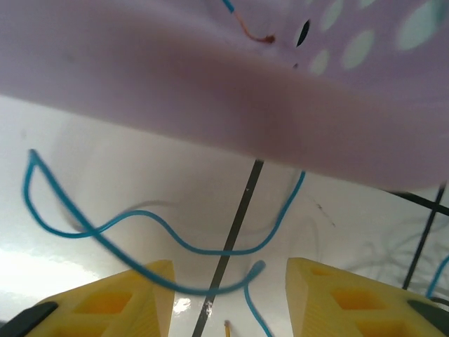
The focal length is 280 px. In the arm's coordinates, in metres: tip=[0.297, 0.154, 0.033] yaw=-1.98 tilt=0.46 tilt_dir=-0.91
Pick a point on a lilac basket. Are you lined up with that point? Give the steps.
Lilac basket: pixel (211, 92)
Going straight down, the gripper lands at: (216, 249)
Error right in the picture ≈ -0.001 m
Error up in the picture ≈ 0.064 m
Picture right, in the arm's axes = (cos(yaw), sin(yaw)) = (cos(-1.98), sin(-1.98)) = (-0.398, -0.917)
Picture up, in the arm's axes = (-sin(yaw), cos(yaw)) = (0.917, -0.398)
Move = error right · picture right + error up · picture up = -0.001 · (-0.398, -0.917) + 0.064 · (0.917, -0.398) = (0.059, -0.025) m
Target = tip + move = (0.297, 0.154) + (0.059, -0.025) = (0.356, 0.129) m
Distance to move = √(0.059² + (-0.025)²) = 0.064 m
Lined up (within 0.02 m)? 0.064 ≥ 0.02, so no
